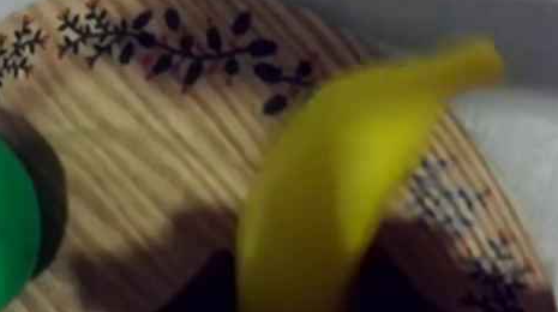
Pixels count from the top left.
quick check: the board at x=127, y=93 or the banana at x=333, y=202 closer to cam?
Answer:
banana
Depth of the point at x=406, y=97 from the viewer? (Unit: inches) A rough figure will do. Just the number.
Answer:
5
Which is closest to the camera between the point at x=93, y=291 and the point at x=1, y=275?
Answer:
point at x=1, y=275
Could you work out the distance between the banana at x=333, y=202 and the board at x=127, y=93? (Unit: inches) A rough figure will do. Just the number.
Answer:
3
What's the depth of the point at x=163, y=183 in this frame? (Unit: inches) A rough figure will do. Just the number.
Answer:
6
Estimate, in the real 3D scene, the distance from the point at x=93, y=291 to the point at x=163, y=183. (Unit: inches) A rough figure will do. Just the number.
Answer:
2
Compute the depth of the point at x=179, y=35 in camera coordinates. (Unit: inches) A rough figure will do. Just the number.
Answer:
5
